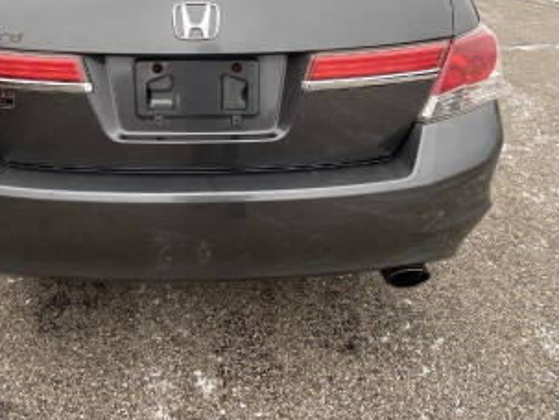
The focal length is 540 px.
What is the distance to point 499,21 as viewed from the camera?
23.4 feet

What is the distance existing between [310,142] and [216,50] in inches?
13.8

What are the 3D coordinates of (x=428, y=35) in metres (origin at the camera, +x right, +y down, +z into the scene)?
(0.38, -0.46, 1.42)

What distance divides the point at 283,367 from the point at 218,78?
104cm

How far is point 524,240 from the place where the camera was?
2671 millimetres

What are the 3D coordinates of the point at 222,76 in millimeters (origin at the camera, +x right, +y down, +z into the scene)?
(-146, -338, 1314)

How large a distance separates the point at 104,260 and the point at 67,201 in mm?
195

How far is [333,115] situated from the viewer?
55.1 inches

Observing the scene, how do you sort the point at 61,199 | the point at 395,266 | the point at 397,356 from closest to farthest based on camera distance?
the point at 61,199 → the point at 395,266 → the point at 397,356

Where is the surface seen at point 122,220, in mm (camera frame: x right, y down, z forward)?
(-401, 21, 1348)

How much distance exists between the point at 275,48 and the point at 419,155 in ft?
1.60

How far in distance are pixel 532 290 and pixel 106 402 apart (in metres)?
1.68

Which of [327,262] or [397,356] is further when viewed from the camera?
[397,356]

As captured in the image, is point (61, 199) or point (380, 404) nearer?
point (61, 199)

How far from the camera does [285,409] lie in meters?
1.76

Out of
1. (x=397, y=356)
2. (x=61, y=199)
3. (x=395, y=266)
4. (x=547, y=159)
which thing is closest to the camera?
(x=61, y=199)

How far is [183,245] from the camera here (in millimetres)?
1413

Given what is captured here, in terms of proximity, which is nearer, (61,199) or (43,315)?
(61,199)

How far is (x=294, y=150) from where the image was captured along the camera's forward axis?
1.43m

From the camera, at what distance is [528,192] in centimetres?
308

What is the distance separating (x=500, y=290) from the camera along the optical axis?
235 centimetres

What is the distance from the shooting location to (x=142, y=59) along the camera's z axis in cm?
127

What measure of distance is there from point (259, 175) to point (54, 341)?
104 centimetres
